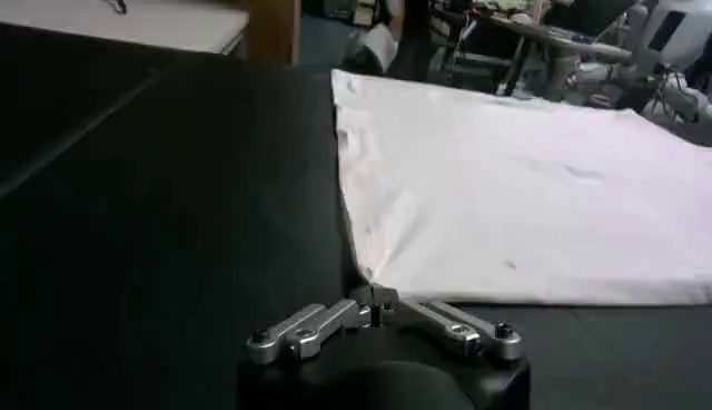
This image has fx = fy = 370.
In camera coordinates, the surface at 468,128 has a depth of 48.7 cm.
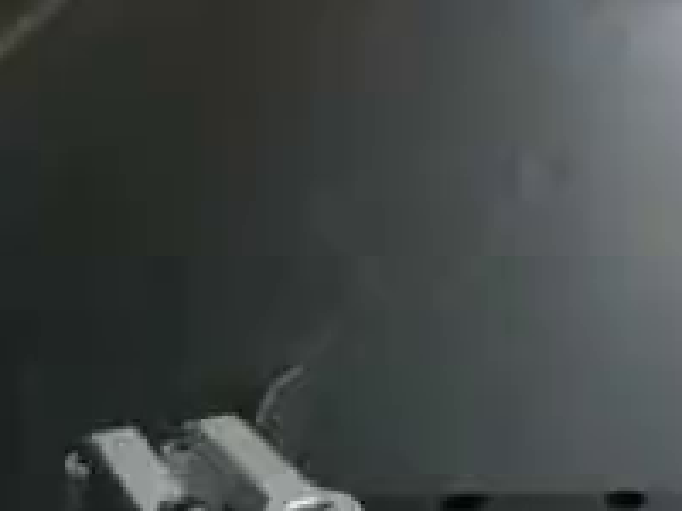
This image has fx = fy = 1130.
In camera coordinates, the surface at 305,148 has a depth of 46.4 cm.
